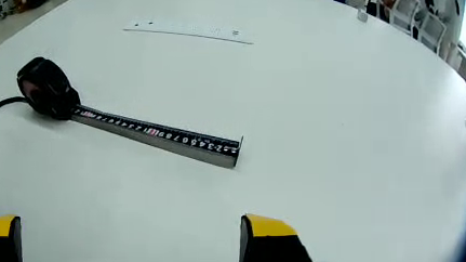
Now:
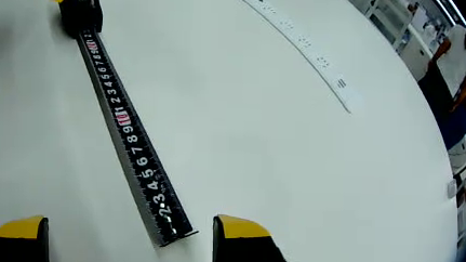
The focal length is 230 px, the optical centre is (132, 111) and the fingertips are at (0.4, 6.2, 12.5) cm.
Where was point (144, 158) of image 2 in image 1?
[184, 138]
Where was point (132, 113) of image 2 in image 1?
[154, 126]
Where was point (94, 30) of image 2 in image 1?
[78, 105]
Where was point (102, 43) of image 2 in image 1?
[92, 109]
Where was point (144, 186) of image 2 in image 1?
[198, 148]
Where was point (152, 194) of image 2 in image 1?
[204, 147]
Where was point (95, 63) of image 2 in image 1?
[103, 120]
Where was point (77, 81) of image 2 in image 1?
[99, 139]
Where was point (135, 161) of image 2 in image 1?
[182, 142]
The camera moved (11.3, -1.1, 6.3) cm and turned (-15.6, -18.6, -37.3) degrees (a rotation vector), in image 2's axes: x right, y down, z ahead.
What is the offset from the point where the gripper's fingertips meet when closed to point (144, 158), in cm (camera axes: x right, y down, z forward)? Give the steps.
In image 1: (184, 138)
Lens distortion: small
Without the rotation = (184, 138) rotated by (15.6, 18.6, 37.3) degrees = (254, 133)
Disparity in x = 254 - 144 = 110 px
Pixels from centre = 254 - 132 = 122 px
Depth = (focal length · move right - pixels from centre · move ahead) / disparity = (230 · 11.3 - 122 · 6.3) / 110 = (2599 - 768.6) / 110 = 1830.4 / 110 = 16.6 cm
Right of the camera = (x - centre x) · depth / focal length = (144 - 132) · 16.6 / 230 = 0.9 cm
Down from the camera = (y - centre y) · depth / focal length = (158 - 111) · 16.6 / 230 = 3.4 cm
From the fingertips = (right, down, depth) - fingertips = (0.9, 3.4, 16.6) - (0.4, 6.2, 12.5) = (0.5, -2.8, 4.1) cm
Between the fingers? no
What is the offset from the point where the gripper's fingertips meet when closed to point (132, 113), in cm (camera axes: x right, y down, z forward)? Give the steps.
In image 1: (154, 126)
Lens distortion: small
Without the rotation = (154, 126) rotated by (15.6, 18.6, 37.3) degrees = (236, 102)
Disparity in x = 236 - 132 = 104 px
Pixels from centre = 236 - 132 = 104 px
Depth = (focal length · move right - pixels from centre · move ahead) / disparity = (230 · 11.3 - 104 · 6.3) / 104 = (2599 - 655.2) / 104 = 1943.8 / 104 = 18.7 cm
Right of the camera = (x - centre x) · depth / focal length = (132 - 132) · 18.7 / 230 = 0.0 cm
Down from the camera = (y - centre y) · depth / focal length = (113 - 111) · 18.7 / 230 = 0.2 cm
From the fingertips = (right, down, depth) - fingertips = (0.0, 0.2, 18.7) - (0.4, 6.2, 12.5) = (-0.4, -6.0, 6.2) cm
Between the fingers? no
